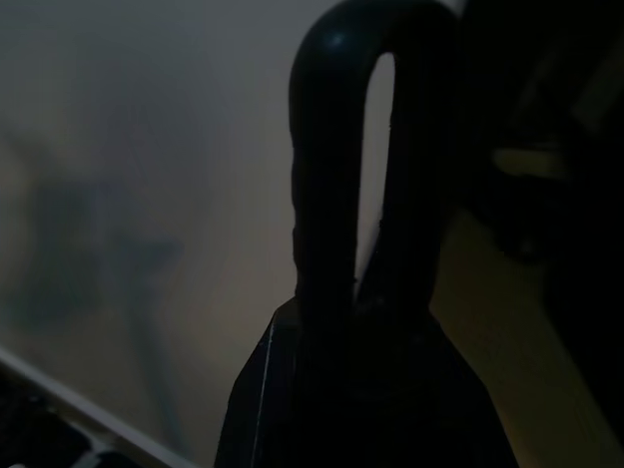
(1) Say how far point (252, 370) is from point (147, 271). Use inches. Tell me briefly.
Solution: Measured point to point, point (252, 370) and point (147, 271) are 12.8 inches apart.
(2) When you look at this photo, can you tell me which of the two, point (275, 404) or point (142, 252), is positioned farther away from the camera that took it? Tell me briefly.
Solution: Between point (275, 404) and point (142, 252), the object deeper in the scene is point (142, 252).
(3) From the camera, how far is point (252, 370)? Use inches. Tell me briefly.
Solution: The camera sees point (252, 370) at a depth of 2.8 inches.
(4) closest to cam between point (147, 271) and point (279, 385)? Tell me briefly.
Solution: Depth-wise, of point (147, 271) and point (279, 385), the nearer is point (279, 385).
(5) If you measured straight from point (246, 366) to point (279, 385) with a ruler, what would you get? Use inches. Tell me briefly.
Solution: A string stretched from point (246, 366) to point (279, 385) would measure 0.3 inches.
